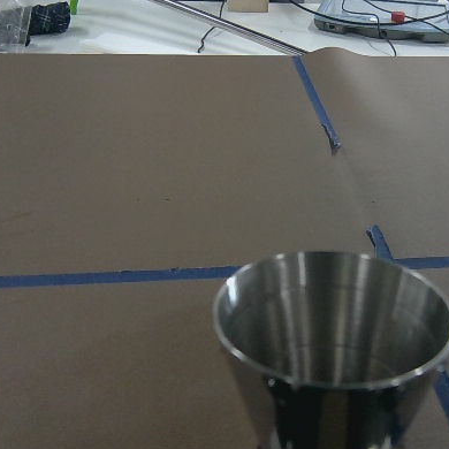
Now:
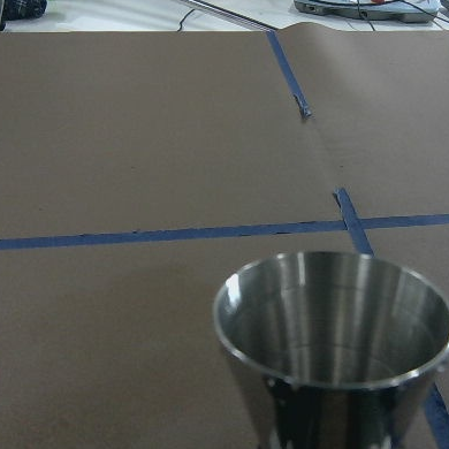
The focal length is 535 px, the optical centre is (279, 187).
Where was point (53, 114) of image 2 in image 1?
[87, 142]
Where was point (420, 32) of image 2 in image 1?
[446, 58]
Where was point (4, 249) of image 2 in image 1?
[46, 285]
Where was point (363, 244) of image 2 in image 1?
hidden
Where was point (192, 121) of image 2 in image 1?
[224, 151]
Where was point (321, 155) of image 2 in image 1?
[353, 190]
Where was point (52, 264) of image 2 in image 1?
[94, 302]
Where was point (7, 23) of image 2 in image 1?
[32, 38]
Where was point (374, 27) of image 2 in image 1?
[395, 48]
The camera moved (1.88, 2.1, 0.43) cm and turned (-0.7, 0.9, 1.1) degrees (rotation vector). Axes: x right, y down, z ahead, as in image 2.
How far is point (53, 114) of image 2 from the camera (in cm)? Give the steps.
Match in image 1: (87, 142)
Lens distortion: small
Corrected for the turn = (87, 142) rotated by (0.7, -0.9, -1.1) degrees = (76, 139)
Shift in y = 139 - 114 = 25 px
Pixels from centre = 139 - 187 = -48 px
Depth = (focal length × move down - pixels from centre × move ahead) / shift = (535 × 2.1 - (-48) × 0.43) / 25 = (1123.5 - (-20.64)) / 25 = 1144.14 / 25 = 45.8 cm
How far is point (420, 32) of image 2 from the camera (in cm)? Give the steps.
Match in image 1: (446, 58)
Lens distortion: small
Corrected for the turn = (446, 58) rotated by (0.7, -0.9, -1.1) degrees = (435, 49)
Shift in y = 49 - 32 = 17 px
Pixels from centre = 49 - 187 = -138 px
Depth = (focal length × move down - pixels from centre × move ahead) / shift = (535 × 2.1 - (-138) × 0.43) / 17 = (1123.5 - (-59.34)) / 17 = 1182.84 / 17 = 69.6 cm
